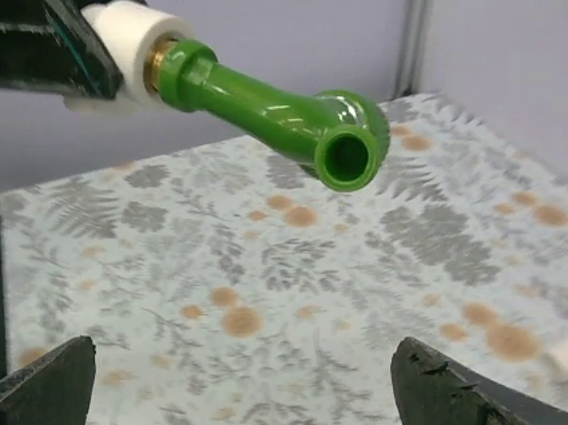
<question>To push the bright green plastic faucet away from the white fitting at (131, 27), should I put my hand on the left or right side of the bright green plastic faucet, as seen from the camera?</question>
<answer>left</answer>
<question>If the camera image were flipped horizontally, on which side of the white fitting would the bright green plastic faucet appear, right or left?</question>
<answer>left</answer>
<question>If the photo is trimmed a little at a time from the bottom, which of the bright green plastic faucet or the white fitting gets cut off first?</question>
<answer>the bright green plastic faucet</answer>
